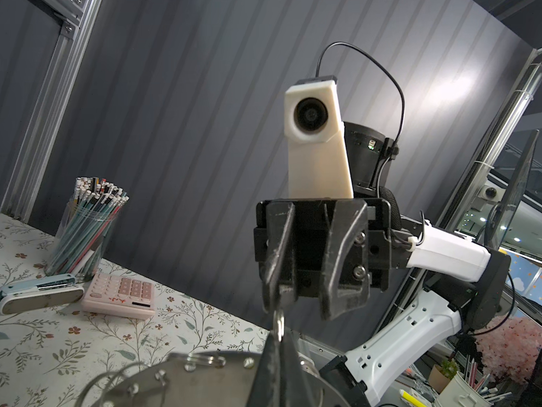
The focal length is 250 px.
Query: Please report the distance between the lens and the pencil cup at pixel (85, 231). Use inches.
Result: Around 18.4 in.
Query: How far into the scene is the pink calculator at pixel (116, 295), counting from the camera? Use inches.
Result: Approximately 18.9 in.
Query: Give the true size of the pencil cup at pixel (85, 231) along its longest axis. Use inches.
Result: It's about 5.0 in long.
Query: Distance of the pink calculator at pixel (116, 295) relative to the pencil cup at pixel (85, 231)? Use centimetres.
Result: About 12.9 cm.
